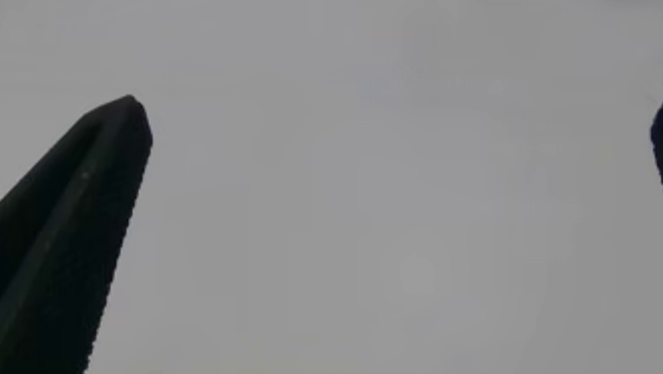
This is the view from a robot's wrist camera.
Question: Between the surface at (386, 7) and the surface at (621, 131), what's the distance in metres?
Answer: The distance from the surface at (386, 7) to the surface at (621, 131) is 0.166m.

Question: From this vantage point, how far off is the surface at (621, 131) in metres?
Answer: The surface at (621, 131) sits 0.339m from the camera.

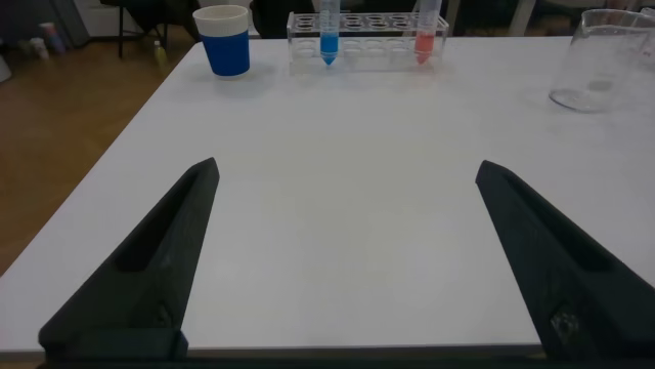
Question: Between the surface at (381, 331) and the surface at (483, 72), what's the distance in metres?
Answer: The distance from the surface at (381, 331) to the surface at (483, 72) is 0.469m.

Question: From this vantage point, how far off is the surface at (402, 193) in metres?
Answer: The surface at (402, 193) sits 0.316m from the camera.

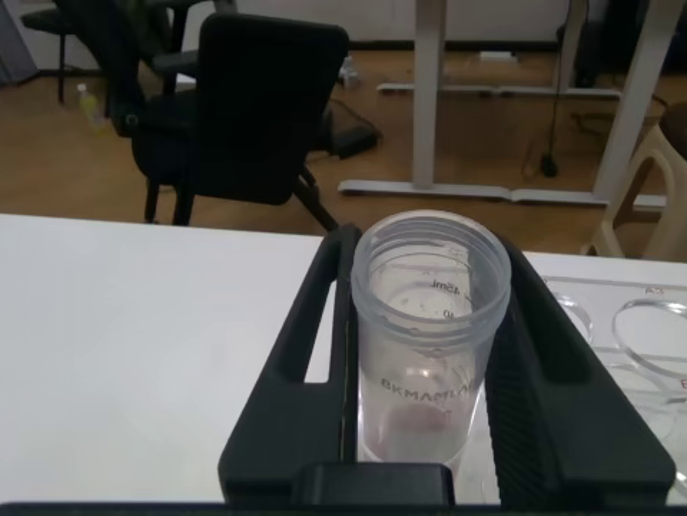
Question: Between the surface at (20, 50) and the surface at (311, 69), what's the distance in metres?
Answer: The distance from the surface at (20, 50) to the surface at (311, 69) is 2.759m.

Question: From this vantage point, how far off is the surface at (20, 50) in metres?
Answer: The surface at (20, 50) sits 2.772m from the camera.

